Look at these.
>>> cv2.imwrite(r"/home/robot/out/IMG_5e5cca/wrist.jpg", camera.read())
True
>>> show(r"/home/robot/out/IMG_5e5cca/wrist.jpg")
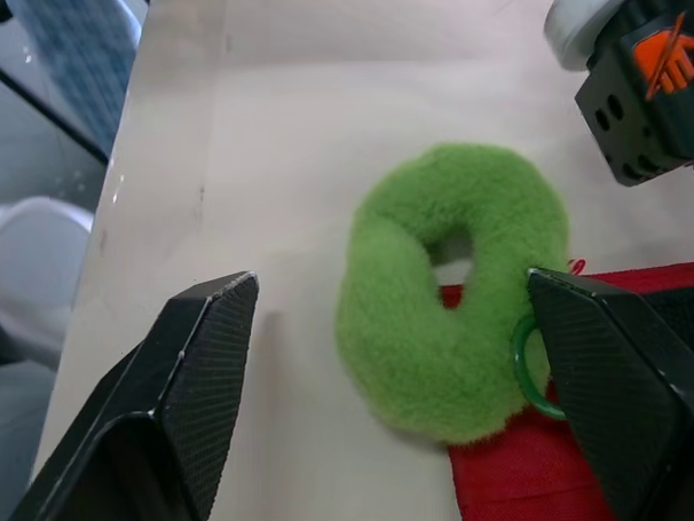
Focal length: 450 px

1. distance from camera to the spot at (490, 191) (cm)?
11.5
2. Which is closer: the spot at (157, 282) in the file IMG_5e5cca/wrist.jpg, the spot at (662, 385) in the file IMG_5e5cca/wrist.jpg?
spot at (662, 385) in the file IMG_5e5cca/wrist.jpg
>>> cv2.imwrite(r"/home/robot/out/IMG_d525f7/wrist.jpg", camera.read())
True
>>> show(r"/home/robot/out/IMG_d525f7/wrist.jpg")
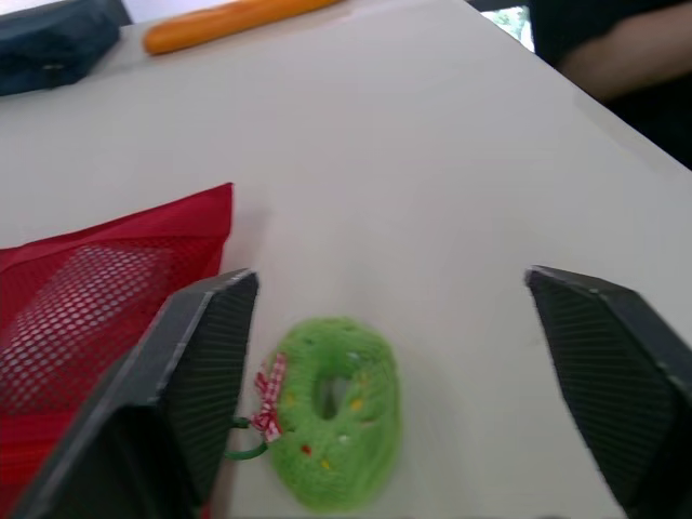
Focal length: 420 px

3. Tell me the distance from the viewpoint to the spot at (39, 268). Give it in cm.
23.0
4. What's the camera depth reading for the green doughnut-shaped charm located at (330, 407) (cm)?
16.4
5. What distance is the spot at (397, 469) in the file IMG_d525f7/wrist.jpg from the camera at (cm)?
15.1
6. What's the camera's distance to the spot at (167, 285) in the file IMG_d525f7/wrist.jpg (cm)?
21.0
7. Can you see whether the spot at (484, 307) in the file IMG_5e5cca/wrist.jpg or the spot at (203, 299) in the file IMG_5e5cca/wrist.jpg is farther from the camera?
spot at (484, 307) in the file IMG_5e5cca/wrist.jpg
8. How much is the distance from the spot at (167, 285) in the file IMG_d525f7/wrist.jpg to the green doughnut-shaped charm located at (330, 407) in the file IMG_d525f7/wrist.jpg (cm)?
10.6
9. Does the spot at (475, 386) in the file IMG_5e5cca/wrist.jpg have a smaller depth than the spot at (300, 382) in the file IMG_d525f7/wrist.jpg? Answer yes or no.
yes
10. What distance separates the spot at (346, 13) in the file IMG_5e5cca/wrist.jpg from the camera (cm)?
18.6
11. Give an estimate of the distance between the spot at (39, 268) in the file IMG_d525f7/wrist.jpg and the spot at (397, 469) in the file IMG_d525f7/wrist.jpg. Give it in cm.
21.7
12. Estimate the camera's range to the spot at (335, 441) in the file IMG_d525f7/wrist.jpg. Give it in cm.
14.6
